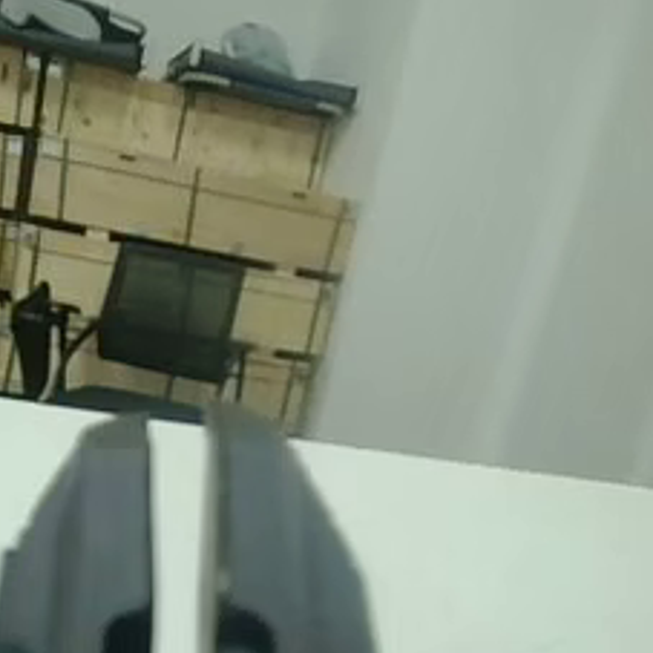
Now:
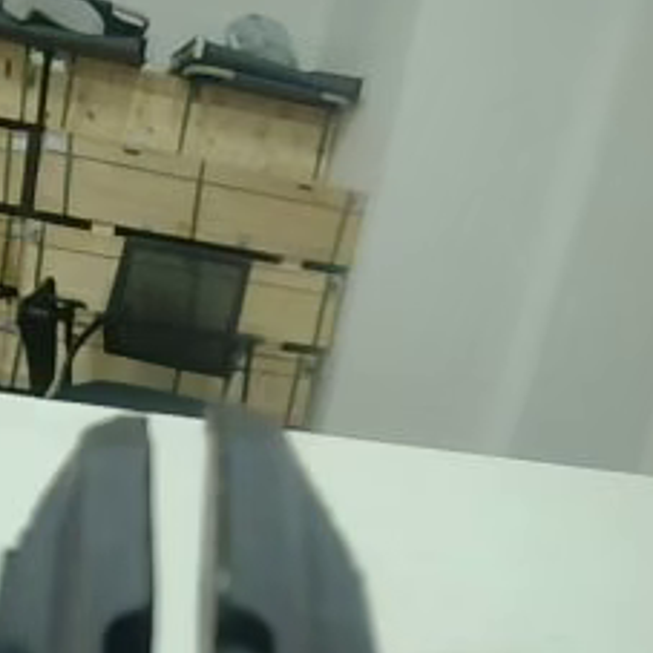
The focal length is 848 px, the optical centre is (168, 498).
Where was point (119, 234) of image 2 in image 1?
[114, 239]
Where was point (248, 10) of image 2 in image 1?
[245, 18]
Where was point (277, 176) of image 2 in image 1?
[272, 184]
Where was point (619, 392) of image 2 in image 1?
[610, 403]
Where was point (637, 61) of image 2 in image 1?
[629, 75]
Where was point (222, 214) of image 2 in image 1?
[217, 221]
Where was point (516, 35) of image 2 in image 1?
[510, 48]
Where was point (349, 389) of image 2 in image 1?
[341, 397]
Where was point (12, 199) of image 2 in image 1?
[7, 203]
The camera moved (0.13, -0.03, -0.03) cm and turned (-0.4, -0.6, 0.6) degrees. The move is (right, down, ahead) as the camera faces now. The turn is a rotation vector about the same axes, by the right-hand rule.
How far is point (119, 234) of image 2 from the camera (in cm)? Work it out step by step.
Same point in image 1: (114, 239)
Lens distortion: small
With the camera's turn undone = (114, 239) rotated by (0.4, 0.6, -0.6) degrees = (120, 233)
Shift in x = 120 − 119 = 1 px, too small to triangulate
Depth by eye ≈ 285.4 cm
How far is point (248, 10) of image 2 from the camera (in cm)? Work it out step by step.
Same point in image 1: (245, 18)
Lens distortion: small
With the camera's turn undone = (245, 18) rotated by (0.4, 0.6, -0.6) degrees = (249, 9)
Shift in x = 249 − 248 = 1 px, too small to triangulate
Depth by eye ≈ 289.6 cm
